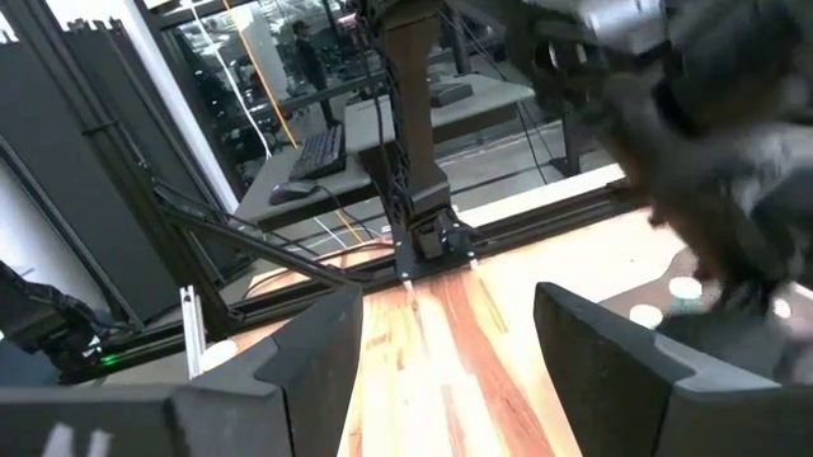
Estimate the camera's range to the white cap at column 648, row 310. 0.382 m
Should you shift left or right to be lined up with the white cap at column 648, row 310? right
If I want the jaws centered on the white cap at column 648, row 310 vertically in the wrist view, how far up or down do I go? 0.151 m down
